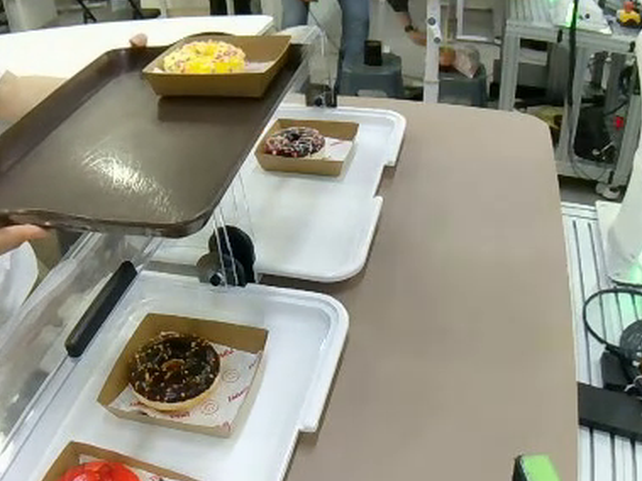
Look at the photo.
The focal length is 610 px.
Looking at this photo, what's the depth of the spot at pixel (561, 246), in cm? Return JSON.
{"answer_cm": 84.6}
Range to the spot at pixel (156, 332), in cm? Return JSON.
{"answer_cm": 64.3}
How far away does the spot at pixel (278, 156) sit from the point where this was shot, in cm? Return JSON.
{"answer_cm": 93.4}
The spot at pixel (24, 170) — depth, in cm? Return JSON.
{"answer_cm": 56.1}
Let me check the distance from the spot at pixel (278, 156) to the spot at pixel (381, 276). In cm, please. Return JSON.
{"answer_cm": 27.7}
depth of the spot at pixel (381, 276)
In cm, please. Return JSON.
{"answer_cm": 77.1}
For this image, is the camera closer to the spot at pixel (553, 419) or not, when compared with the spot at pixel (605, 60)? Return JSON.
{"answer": true}
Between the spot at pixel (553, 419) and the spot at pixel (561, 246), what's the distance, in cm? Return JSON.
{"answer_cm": 32.8}
